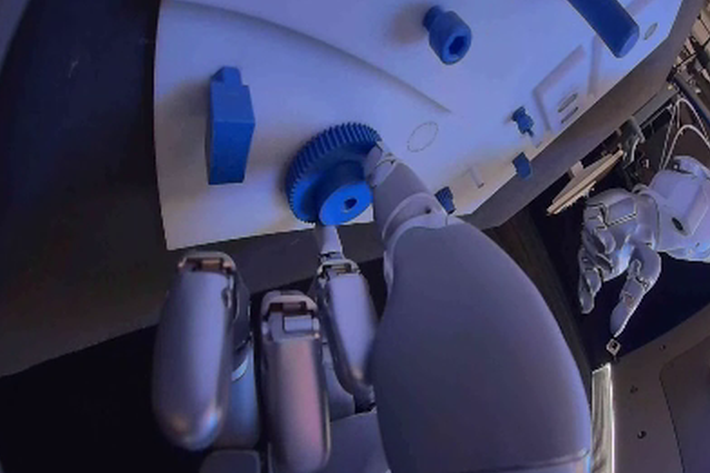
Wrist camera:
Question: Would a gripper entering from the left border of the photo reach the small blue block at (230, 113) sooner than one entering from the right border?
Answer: Yes.

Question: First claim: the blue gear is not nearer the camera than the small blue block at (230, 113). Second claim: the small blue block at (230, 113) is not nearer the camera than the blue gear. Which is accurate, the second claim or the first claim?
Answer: The first claim.

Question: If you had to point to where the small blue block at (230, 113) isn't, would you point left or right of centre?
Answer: Right.

